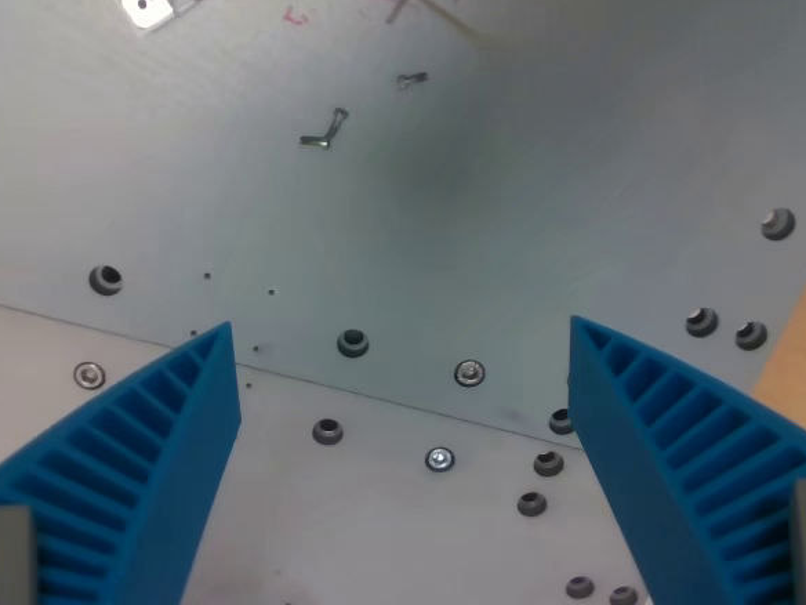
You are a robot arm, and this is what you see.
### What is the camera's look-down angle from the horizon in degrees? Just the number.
67

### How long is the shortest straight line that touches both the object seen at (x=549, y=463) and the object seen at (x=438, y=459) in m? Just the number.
0.048

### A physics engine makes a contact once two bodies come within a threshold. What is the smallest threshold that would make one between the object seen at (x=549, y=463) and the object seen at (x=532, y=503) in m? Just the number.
0.013

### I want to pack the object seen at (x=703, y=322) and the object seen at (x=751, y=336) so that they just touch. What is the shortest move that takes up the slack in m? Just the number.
0.014

